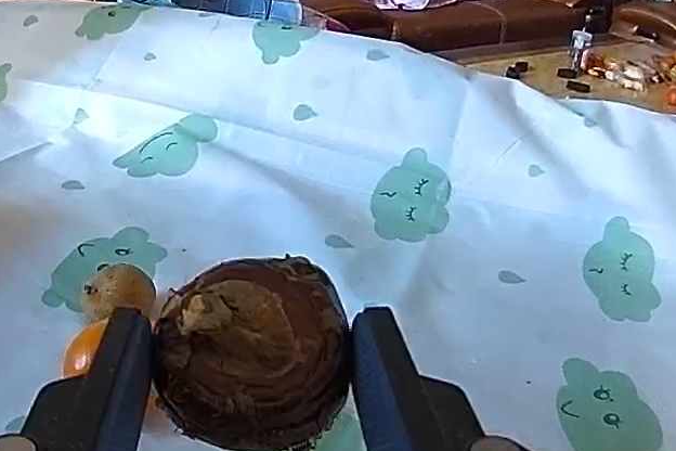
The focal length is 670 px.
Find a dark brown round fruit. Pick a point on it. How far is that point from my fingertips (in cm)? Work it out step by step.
Where the fingertips would meet: at (252, 337), depth ≈ 12.9 cm
Dark brown round fruit: at (252, 358), depth ≈ 10.6 cm
Ahead = object depth - fingertip depth = 10.6 - 12.9 = -2.3 cm
Right of the fingertips ≈ 0.0 cm
Down from the fingertips ≈ -0.3 cm
Total distance = sqrt(ahead^2 + right^2 + down^2) = sqrt((-2.3)^2 + 0.0^2 + (-0.3)^2) = 2.3 cm
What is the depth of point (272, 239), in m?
0.313
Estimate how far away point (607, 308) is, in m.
0.270
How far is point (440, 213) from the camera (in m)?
0.342
